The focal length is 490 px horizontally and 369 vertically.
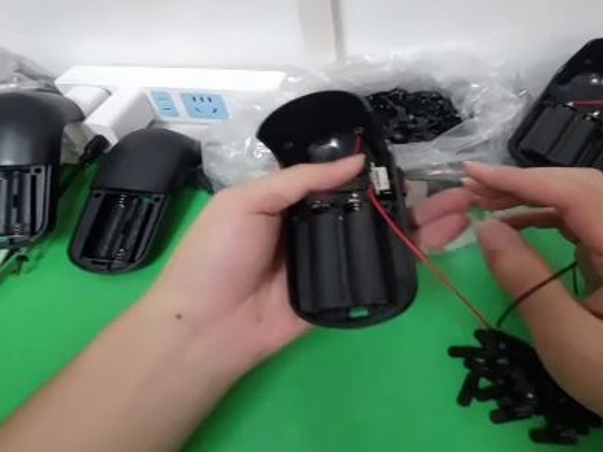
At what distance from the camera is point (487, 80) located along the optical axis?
11.68 inches

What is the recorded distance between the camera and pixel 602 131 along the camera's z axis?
11.64 inches

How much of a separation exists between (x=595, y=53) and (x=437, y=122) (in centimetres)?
12.2

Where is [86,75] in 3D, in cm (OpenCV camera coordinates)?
(-17.2, -15.9, 38.0)

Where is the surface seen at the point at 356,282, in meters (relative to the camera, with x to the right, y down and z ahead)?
(0.023, 0.029, 0.210)

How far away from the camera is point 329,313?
21.5 centimetres

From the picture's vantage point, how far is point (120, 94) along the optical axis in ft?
1.209

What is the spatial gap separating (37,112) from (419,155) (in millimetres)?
248

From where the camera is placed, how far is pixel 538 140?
0.287 metres

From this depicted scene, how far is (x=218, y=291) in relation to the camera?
21.2 centimetres

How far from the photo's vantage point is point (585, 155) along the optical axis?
0.958 ft

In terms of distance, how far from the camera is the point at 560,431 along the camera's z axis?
0.258 m

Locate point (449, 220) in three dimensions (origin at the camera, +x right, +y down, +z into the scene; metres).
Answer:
(0.067, -0.003, 0.224)

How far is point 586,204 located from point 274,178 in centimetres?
12.5

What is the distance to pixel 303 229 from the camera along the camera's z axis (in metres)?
0.232

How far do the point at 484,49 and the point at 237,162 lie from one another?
0.743 ft
